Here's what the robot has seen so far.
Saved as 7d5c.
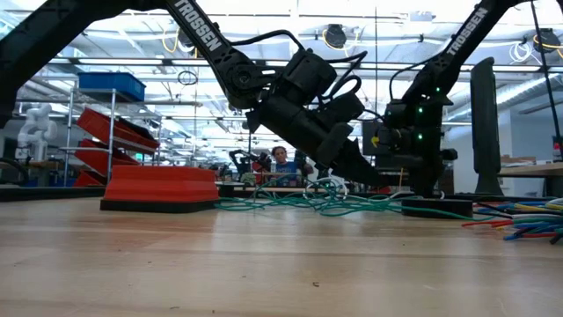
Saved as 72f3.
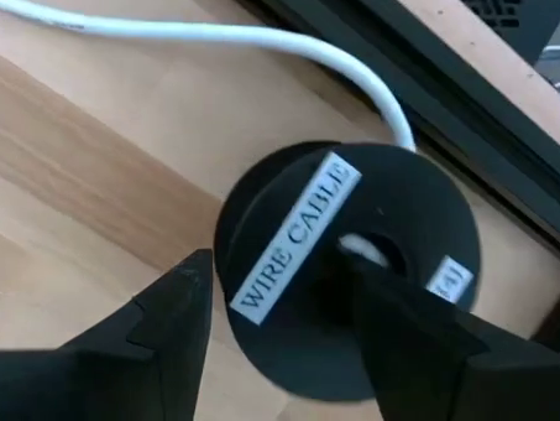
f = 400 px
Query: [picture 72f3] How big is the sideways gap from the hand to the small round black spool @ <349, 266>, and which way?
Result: Should be 1.6 cm to the right.
